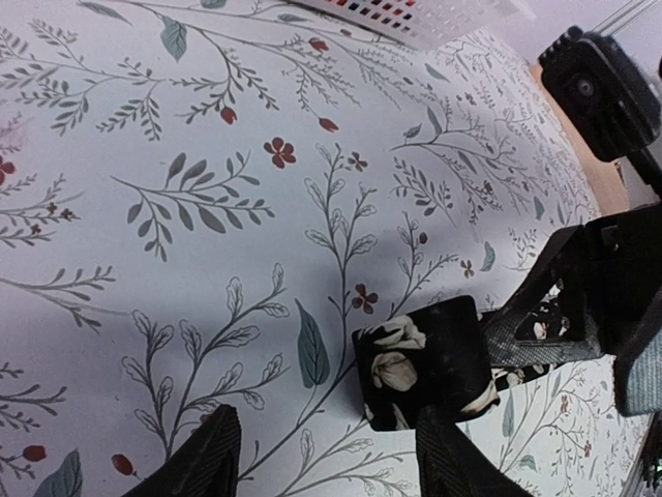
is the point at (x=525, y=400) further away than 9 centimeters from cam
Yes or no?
yes
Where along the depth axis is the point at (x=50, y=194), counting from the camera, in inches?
4.1 inches
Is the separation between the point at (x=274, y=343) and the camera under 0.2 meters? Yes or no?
yes
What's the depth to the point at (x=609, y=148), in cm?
11.2 centimeters
